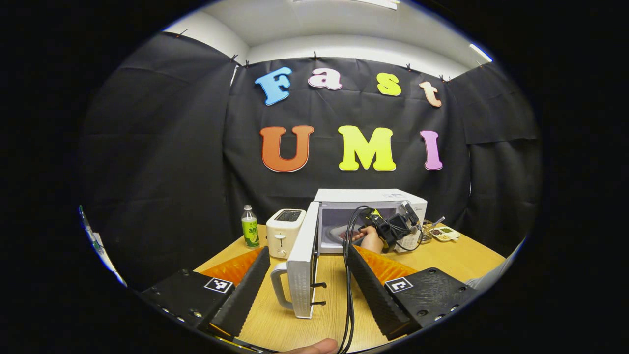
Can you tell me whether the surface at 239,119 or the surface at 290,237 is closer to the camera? The surface at 290,237
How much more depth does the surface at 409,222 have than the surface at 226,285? ~33.5 centimetres
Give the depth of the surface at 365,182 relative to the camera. ~85.0 centimetres
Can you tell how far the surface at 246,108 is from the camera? ~82.4 centimetres
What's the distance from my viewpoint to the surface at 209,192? ~72.2 centimetres
